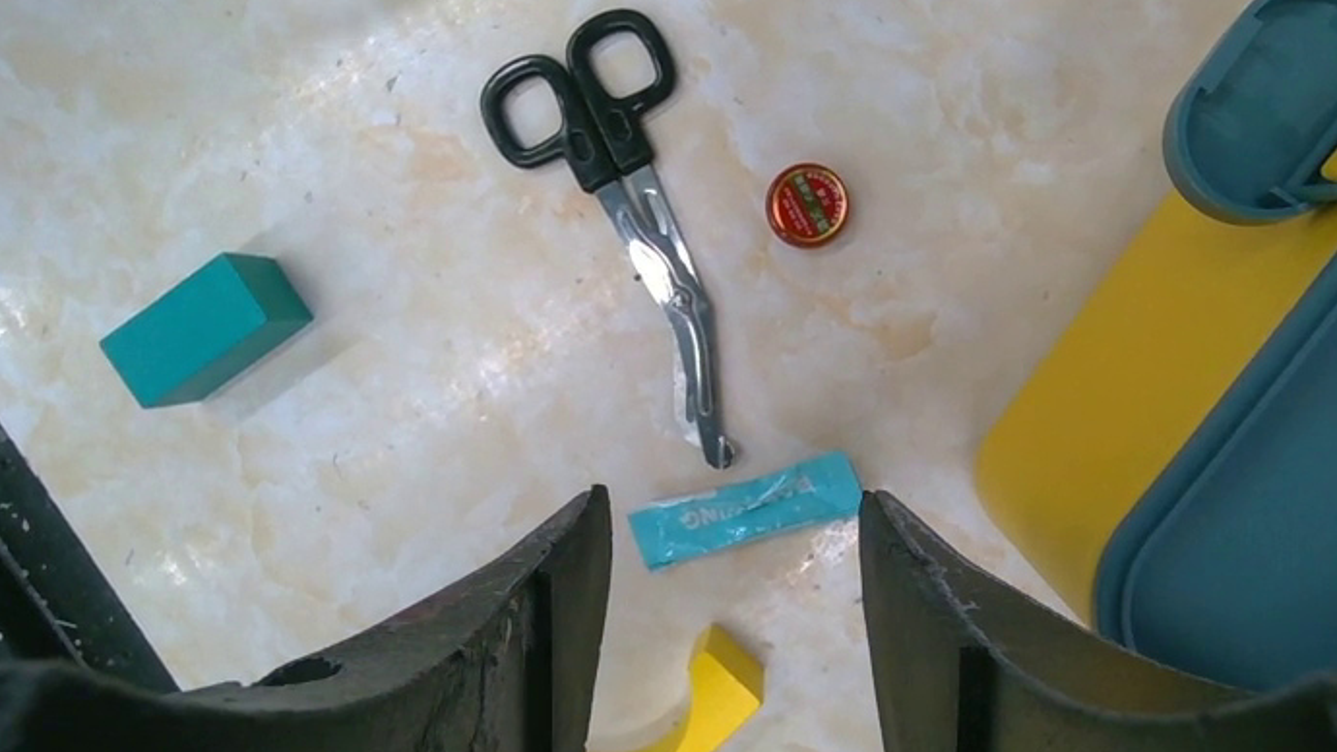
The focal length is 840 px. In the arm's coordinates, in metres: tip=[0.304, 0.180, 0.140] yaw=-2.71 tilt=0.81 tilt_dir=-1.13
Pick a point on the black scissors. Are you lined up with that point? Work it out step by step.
Black scissors: at (599, 138)
Where the gripper would land if lowered straight down: (742, 435)
Error right in the image ≈ -0.045 m
Error up in the image ≈ 0.094 m
Image right, in the arm's axes = (cos(yaw), sin(yaw)) = (cos(-2.71), sin(-2.71)) = (-0.908, -0.418)
Image up, in the arm's axes = (-sin(yaw), cos(yaw)) = (0.418, -0.908)
Move = error right · image right + error up · image up = -0.045 · (-0.908, -0.418) + 0.094 · (0.418, -0.908) = (0.080, -0.067) m
New position = tip + move = (0.304, 0.180) + (0.080, -0.067) = (0.384, 0.113) m
Length of the move = √(0.080² + (-0.067)²) = 0.104 m
Lined up (within 0.02 m)? 0.104 ≥ 0.02, so no
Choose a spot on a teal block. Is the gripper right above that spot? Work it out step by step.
Teal block: at (221, 320)
Where the gripper would land if lowered straight down: (742, 435)
Error right in the image ≈ -0.157 m
Error up in the image ≈ 0.036 m
Image right, in the arm's axes = (cos(yaw), sin(yaw)) = (cos(-2.71), sin(-2.71)) = (-0.908, -0.418)
Image up, in the arm's axes = (-sin(yaw), cos(yaw)) = (0.418, -0.908)
Move = error right · image right + error up · image up = -0.157 · (-0.908, -0.418) + 0.036 · (0.418, -0.908) = (0.158, 0.033) m
New position = tip + move = (0.304, 0.180) + (0.158, 0.033) = (0.462, 0.213) m
Length of the move = √(0.158² + 0.033²) = 0.161 m
Lined up (within 0.02 m)? 0.161 ≥ 0.02, so no
